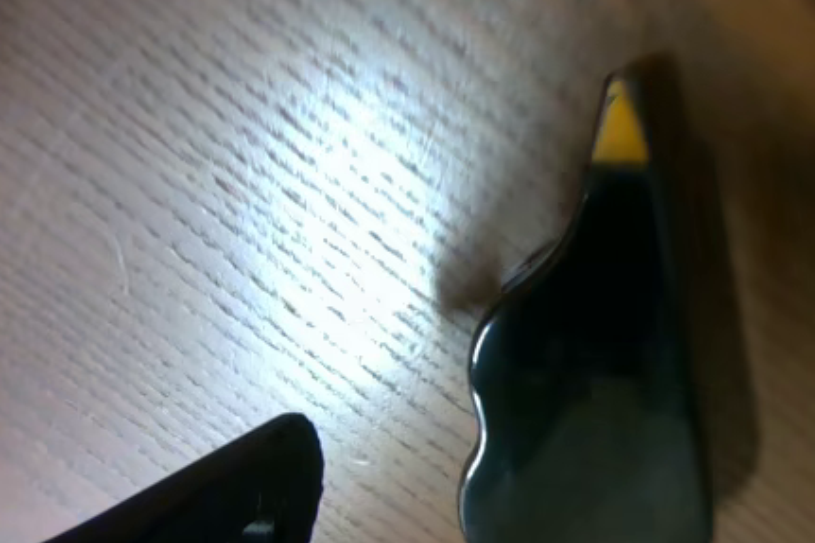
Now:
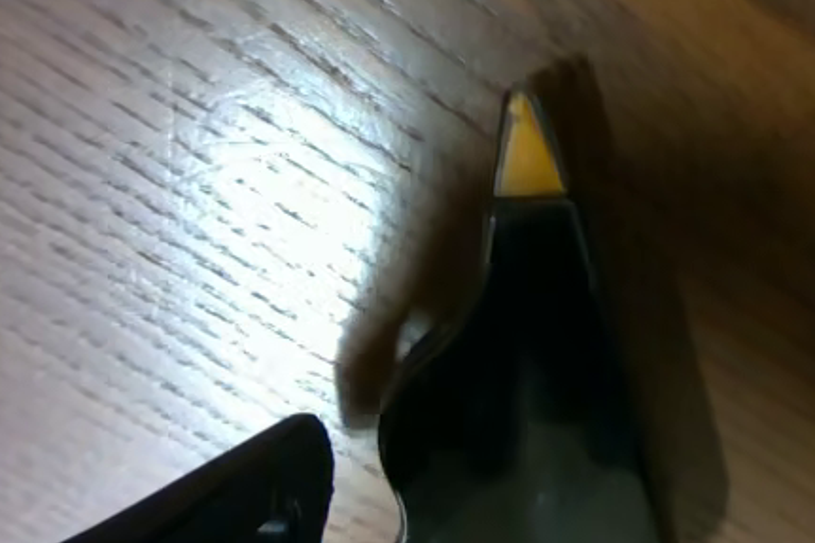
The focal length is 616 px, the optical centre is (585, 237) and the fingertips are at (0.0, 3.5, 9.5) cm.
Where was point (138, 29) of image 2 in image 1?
[310, 6]
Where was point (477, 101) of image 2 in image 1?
[578, 83]
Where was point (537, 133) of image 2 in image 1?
[630, 111]
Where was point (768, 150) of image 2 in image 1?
out of view
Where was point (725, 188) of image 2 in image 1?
[782, 172]
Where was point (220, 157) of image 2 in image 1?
[358, 116]
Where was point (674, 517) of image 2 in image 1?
[712, 469]
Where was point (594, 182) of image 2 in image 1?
[670, 158]
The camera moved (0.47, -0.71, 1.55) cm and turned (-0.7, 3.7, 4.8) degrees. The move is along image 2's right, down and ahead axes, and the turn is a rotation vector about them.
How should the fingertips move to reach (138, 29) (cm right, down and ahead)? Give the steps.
Same point in image 1: (310, 6)
Lens distortion: small
With the camera's turn undone = (310, 6) rotated by (0.7, -3.7, -4.8) degrees = (240, 16)
Disparity in x = 240 − 138 = 102 px
Pixels from centre = 240 − 585 = -345 px
Depth = (focal length × move right − pixels from centre × move ahead) / disparity = (616 × 0.47 − (-345) × 1.55) / 102 = (289.52 − (-534.75)) / 102 = 824.27 / 102 = 8.1 cm
Right of the camera = (x − centre x) × depth / focal length = (138 − 585) × 8.1 / 616 = -5.9 cm
Down from the camera = (y − centre y) × depth / focal length = (29 − 237) × 8.1 / 616 = -2.7 cm
From the fingertips = (right, down, depth) − fingertips = (-5.9, -2.7, 8.1) − (0.0, 3.5, 9.5) = (-5.9, -6.2, -1.4) cm
If I closed now, would that point be between the fingertips? no
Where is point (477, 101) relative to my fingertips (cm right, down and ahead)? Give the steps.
Same point in image 1: (578, 83)
Lens distortion: small
With the camera's turn undone = (578, 83) rotated by (0.7, -3.7, -4.8) degrees = (525, 77)
Disparity in x = 525 − 477 = 48 px
Pixels from centre = 525 − 585 = -60 px
Depth = (focal length × move right − pixels from centre × move ahead) / disparity = (616 × 0.47 − (-60) × 1.55) / 48 = (289.52 − (-93)) / 48 = 382.52 / 48 = 8.0 cm
Right of the camera = (x − centre x) × depth / focal length = (477 − 585) × 8.0 / 616 = -1.4 cm
Down from the camera = (y − centre y) × depth / focal length = (101 − 237) × 8.0 / 616 = -1.8 cm
From the fingertips = (right, down, depth) − fingertips = (-1.4, -1.8, 8.0) − (0.0, 3.5, 9.5) = (-1.4, -5.3, -1.5) cm
If I closed now, would that point be between the fingertips? no
